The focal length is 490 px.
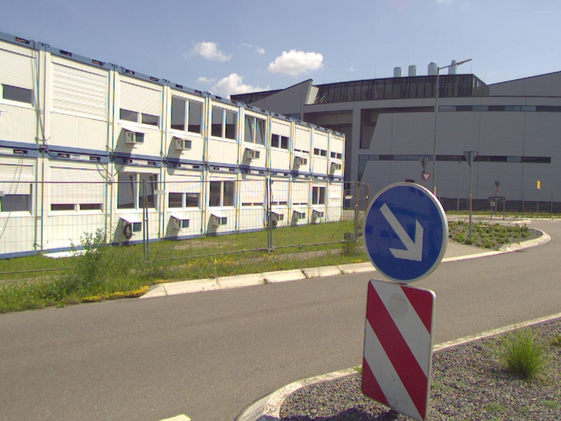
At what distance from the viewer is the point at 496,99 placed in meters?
62.7

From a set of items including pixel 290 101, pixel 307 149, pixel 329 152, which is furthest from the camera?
pixel 290 101

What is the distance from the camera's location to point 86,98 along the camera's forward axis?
47.1 ft

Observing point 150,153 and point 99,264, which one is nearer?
point 99,264

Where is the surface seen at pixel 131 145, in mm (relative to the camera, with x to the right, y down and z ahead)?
(-5006, -2086, 16050)

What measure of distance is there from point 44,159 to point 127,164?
3.11m

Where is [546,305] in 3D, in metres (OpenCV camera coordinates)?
(3.78, 1.30, 7.22)

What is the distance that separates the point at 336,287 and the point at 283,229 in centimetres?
1488

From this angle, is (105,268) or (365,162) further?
(365,162)

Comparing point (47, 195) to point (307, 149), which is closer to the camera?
point (47, 195)

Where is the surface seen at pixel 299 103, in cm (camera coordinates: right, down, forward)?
(271, -1534, 7258)

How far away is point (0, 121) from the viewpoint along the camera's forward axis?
12.1 meters

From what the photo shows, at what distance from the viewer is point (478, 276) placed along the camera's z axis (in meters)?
9.56

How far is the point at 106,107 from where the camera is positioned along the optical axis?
15.0 metres

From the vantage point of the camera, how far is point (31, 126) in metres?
12.8

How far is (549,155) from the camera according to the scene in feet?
205

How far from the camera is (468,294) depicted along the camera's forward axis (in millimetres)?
7941

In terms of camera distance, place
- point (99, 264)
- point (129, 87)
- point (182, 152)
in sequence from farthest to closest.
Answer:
point (182, 152) > point (129, 87) > point (99, 264)

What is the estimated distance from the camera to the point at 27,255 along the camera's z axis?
12153 millimetres

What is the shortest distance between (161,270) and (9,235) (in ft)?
21.0

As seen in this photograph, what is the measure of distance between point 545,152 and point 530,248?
55022mm

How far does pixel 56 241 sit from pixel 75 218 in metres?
0.90

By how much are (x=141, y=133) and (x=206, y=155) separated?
149 inches
